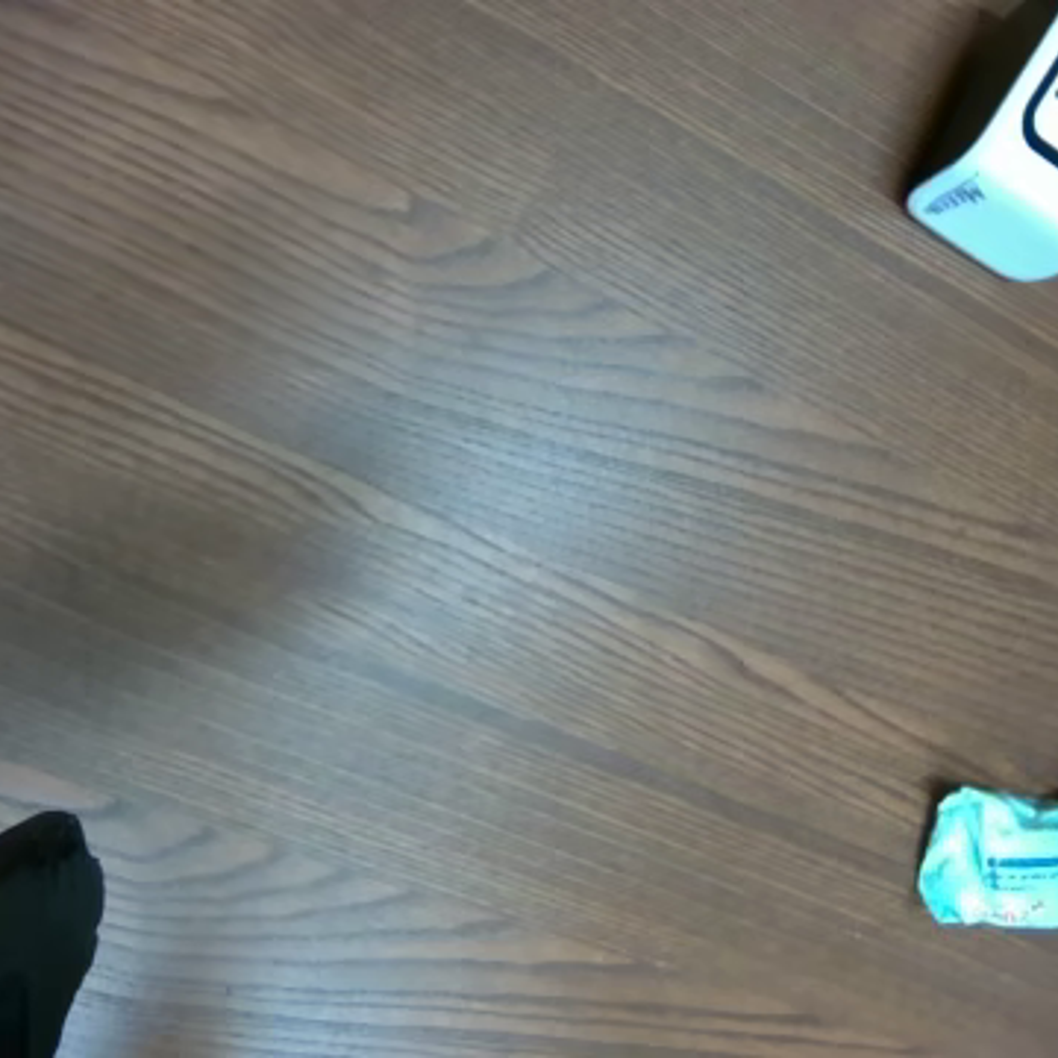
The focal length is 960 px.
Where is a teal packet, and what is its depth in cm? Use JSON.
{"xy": [1009, 877], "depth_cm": 50.2}
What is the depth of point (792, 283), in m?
0.467
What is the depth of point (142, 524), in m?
0.393
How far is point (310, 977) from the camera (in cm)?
42.3
